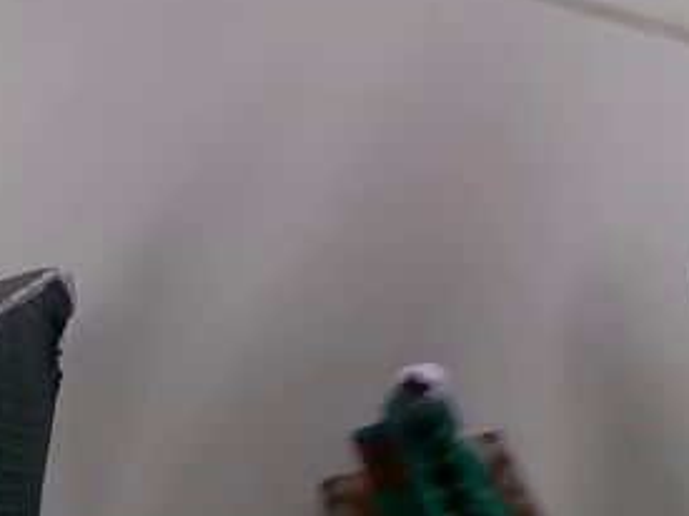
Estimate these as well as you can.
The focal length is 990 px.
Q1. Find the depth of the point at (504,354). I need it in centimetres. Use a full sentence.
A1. The z-distance from the camera to the point at (504,354) is 13.1 cm.

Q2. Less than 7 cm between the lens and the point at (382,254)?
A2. no

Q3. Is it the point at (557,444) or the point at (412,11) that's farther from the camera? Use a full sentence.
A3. As for the point at (557,444) and the point at (412,11), the farther away is the point at (412,11).

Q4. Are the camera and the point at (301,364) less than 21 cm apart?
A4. yes

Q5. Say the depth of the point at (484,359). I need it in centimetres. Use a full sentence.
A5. The camera's distance to the point at (484,359) comes out to 13.1 cm.

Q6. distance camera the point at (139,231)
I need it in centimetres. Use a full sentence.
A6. Measured from the camera, the point at (139,231) is 14.5 cm away.

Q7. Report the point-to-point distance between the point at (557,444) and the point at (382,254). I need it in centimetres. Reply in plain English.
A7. Straight-line distance, the point at (557,444) to the point at (382,254): 3.9 cm.

